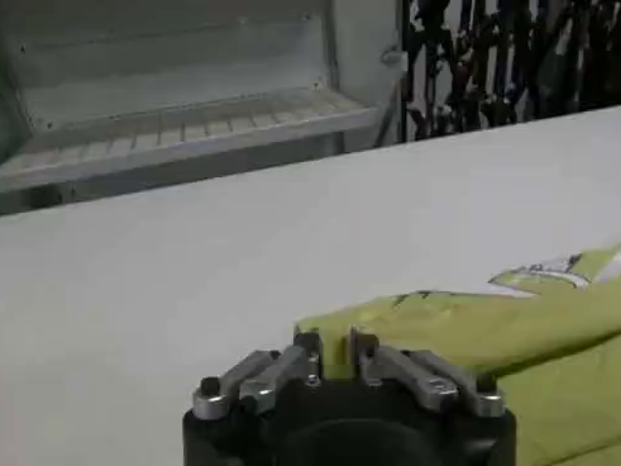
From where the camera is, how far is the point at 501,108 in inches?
51.59

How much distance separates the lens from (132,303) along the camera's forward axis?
339mm

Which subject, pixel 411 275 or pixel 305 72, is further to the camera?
pixel 305 72

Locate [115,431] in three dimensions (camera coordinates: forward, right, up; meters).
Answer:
(0.233, -0.110, -0.112)

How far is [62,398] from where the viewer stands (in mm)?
258

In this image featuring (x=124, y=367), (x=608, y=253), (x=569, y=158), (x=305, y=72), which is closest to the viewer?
(x=124, y=367)

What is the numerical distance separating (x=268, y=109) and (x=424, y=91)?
0.455m

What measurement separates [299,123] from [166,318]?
76.7 cm

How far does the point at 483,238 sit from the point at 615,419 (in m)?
0.187

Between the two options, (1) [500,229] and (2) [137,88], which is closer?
(1) [500,229]

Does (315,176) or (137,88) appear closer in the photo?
(315,176)

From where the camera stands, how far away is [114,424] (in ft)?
0.778

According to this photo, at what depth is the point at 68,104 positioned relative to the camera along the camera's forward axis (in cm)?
117.1

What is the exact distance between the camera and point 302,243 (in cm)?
39.6

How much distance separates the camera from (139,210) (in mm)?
497

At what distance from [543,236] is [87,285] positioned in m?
0.405

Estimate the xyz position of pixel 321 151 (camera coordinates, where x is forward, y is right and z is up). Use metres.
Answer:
(1.415, 0.039, 0.275)

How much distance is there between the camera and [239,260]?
38.0cm

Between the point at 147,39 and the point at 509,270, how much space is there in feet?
3.873

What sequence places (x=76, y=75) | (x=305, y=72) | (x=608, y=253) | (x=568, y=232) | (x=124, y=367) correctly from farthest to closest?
(x=305, y=72) > (x=76, y=75) > (x=568, y=232) > (x=608, y=253) > (x=124, y=367)

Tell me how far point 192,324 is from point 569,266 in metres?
0.285

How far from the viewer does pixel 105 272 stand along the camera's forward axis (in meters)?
0.384

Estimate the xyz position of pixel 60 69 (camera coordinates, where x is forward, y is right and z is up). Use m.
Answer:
(1.130, -0.680, 0.445)
